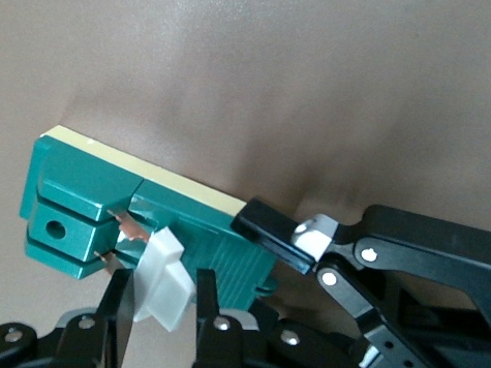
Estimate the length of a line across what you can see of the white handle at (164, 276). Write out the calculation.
Real size ≈ 4.0 cm
Opposite edges: (163, 327), (166, 226)
Apparent size = sqrt((166 - 163)^2 + (327 - 226)^2) = 101 px
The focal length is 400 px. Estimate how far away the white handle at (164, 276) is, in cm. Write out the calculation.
Depth = focal length * real size / apparent size = 400 * 4.0 / 101 = 15.8 cm
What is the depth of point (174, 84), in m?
0.18
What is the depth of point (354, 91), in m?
0.17
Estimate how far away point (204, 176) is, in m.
0.20
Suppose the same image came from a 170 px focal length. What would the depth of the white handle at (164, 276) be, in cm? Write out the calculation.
Depth = focal length * real size / apparent size = 170 * 4.0 / 101 = 6.7 cm
